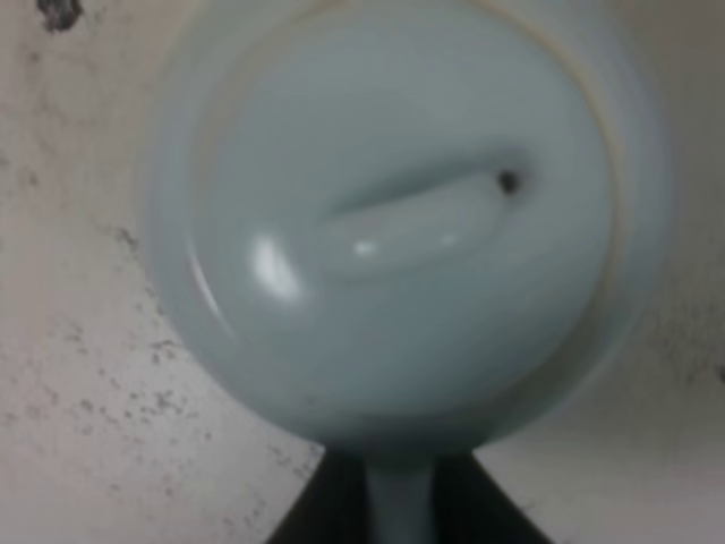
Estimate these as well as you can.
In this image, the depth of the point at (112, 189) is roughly 155 mm.
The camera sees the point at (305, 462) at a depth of 162 mm.
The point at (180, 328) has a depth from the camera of 155 mm.
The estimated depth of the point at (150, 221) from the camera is 149 mm.
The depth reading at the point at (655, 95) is 141 mm.
